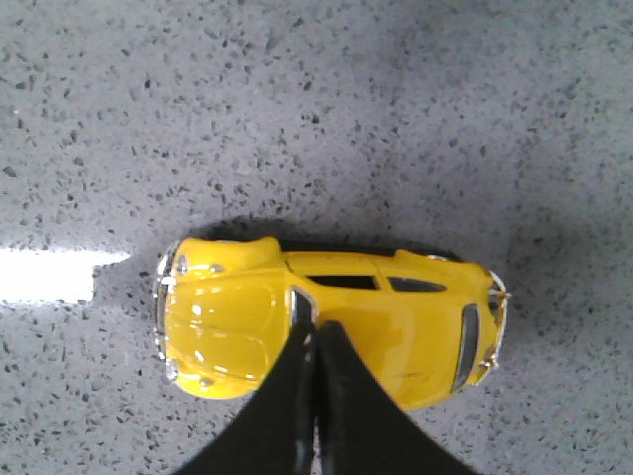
Depth check: is point x=355, y=316 in front of point x=362, y=118 from the camera's point of view? (yes/no)

yes

How far off is point x=362, y=118 from point x=271, y=297? Measure in cm.

roughly 7.0 cm

From where this photo was taken, how far away is point x=271, y=297? Measure in cm.

roughly 12.6 cm

